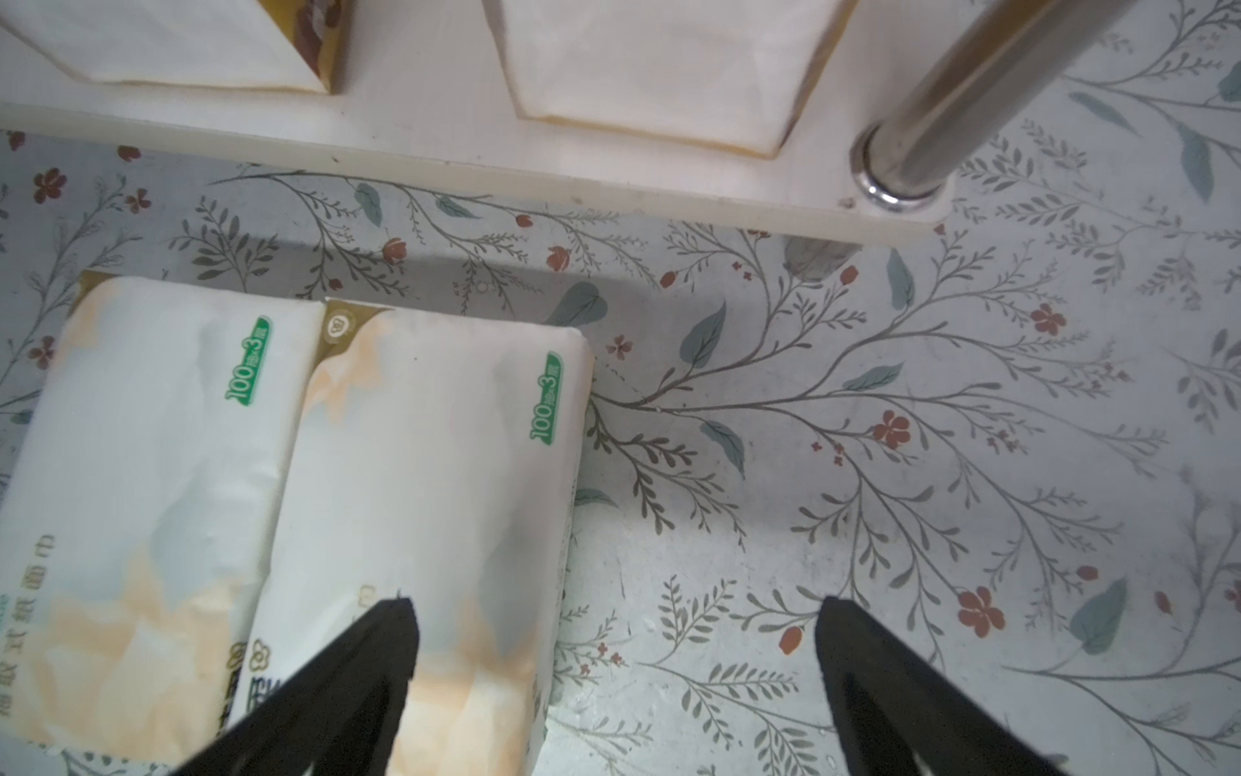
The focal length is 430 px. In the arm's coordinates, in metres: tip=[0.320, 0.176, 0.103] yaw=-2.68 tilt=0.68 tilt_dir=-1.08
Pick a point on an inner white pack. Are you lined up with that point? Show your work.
Inner white pack: at (437, 451)
Where the gripper would land if lowered straight down: (621, 557)
Error right in the image ≈ -0.056 m
Error up in the image ≈ 0.037 m
Image right, in the arm's axes = (cos(yaw), sin(yaw)) = (cos(-2.68), sin(-2.68)) = (-0.895, -0.445)
Image up, in the arm's axes = (-sin(yaw), cos(yaw)) = (0.445, -0.895)
Move = error right · image right + error up · image up = -0.056 · (-0.895, -0.445) + 0.037 · (0.445, -0.895) = (0.067, -0.008) m
New position = tip + move = (0.320, 0.176) + (0.067, -0.008) = (0.387, 0.168) m
Distance to move = √(0.067² + (-0.008)²) = 0.067 m
Lined up (within 0.02 m)? 0.067 ≥ 0.02, so no
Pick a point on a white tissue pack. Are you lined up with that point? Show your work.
White tissue pack: at (704, 71)
Where the gripper would land if lowered straight down: (621, 557)
Error right in the image ≈ 0.022 m
Error up in the image ≈ 0.128 m
Image right, in the arm's axes = (cos(yaw), sin(yaw)) = (cos(-2.68), sin(-2.68)) = (-0.895, -0.445)
Image up, in the arm's axes = (-sin(yaw), cos(yaw)) = (0.445, -0.895)
Move = error right · image right + error up · image up = 0.022 · (-0.895, -0.445) + 0.128 · (0.445, -0.895) = (0.037, -0.124) m
New position = tip + move = (0.320, 0.176) + (0.037, -0.124) = (0.357, 0.052) m
Distance to move = √(0.037² + (-0.124)²) = 0.129 m
Lined up (within 0.02 m)? 0.129 ≥ 0.02, so no
